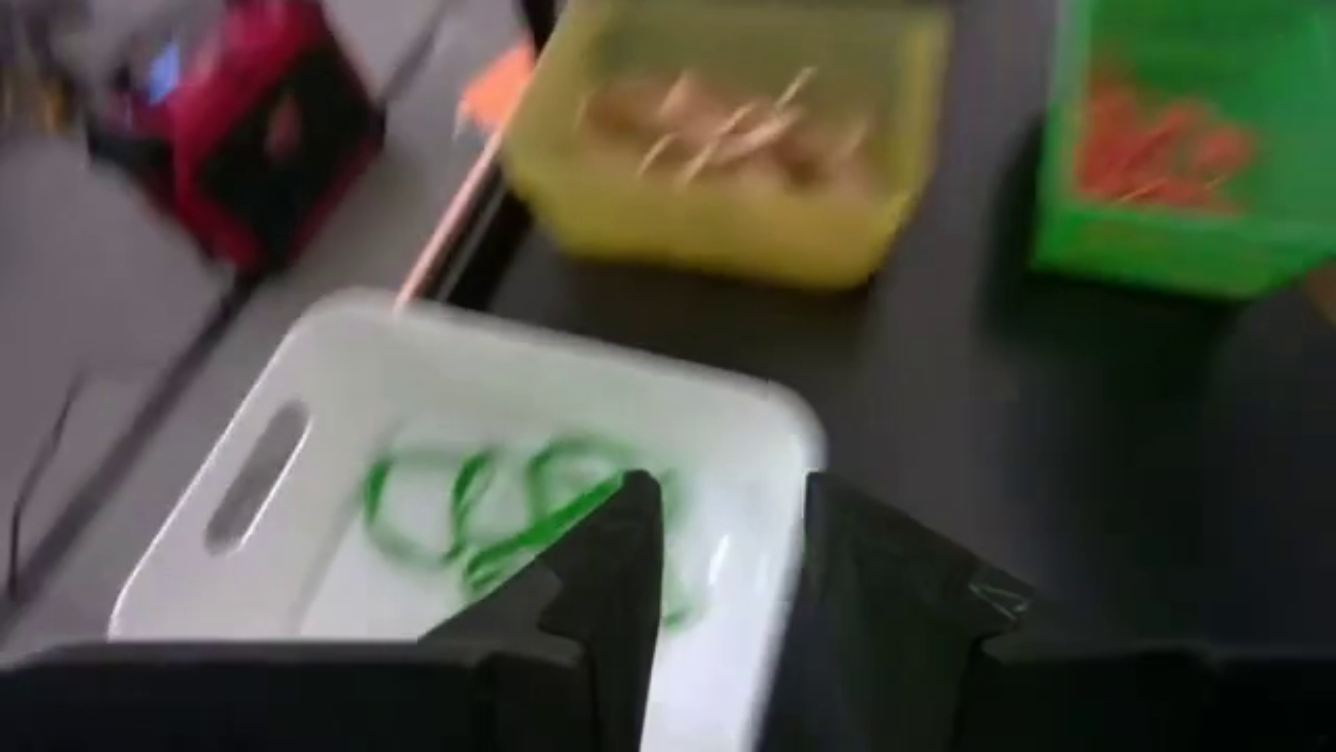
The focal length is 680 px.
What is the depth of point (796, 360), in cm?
31.5
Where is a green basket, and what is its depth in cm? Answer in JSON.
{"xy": [1236, 53], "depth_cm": 33.4}
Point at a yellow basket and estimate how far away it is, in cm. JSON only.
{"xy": [796, 239], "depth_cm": 30.6}
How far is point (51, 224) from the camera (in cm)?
168.0
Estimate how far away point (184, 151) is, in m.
1.22
